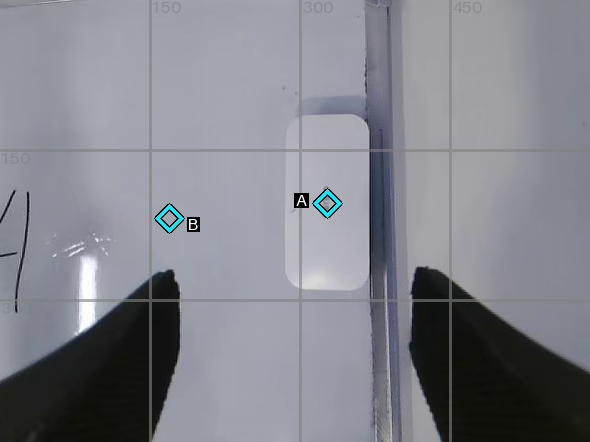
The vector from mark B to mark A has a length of 13.4 cm.
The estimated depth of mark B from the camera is 38.1 cm.
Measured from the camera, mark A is 36.2 cm away.
